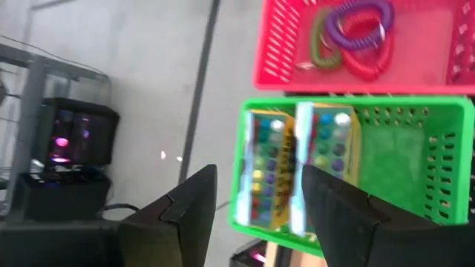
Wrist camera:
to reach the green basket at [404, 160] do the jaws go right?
yes
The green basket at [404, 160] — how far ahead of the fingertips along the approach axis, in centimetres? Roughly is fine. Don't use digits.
eight centimetres
